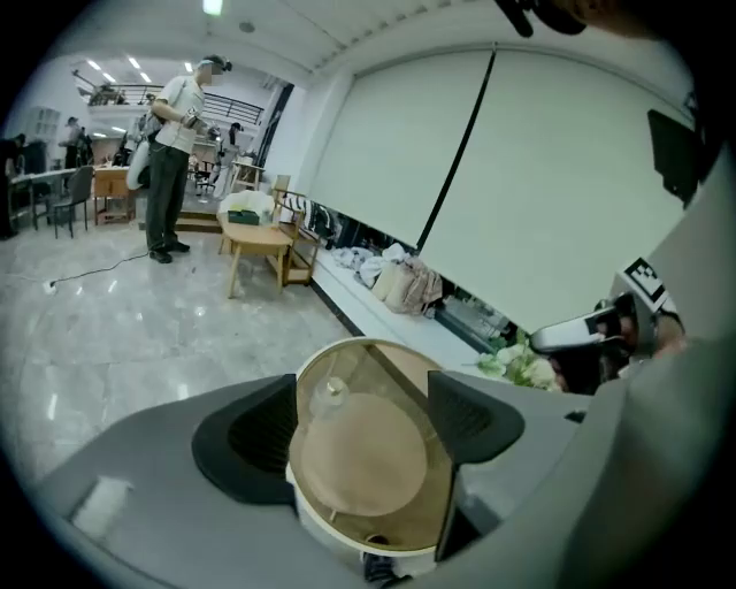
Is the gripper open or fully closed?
The gripper is open, with a gap between its two black fingers.
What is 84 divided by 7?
12
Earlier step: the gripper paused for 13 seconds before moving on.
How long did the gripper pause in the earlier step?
It paused for 13 seconds.
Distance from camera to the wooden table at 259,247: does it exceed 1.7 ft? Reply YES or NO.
YES
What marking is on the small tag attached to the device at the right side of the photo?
It has a black and white blocky pattern, like a square marker code.
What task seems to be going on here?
Handling a round see-through lid
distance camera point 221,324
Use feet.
2.9 ft
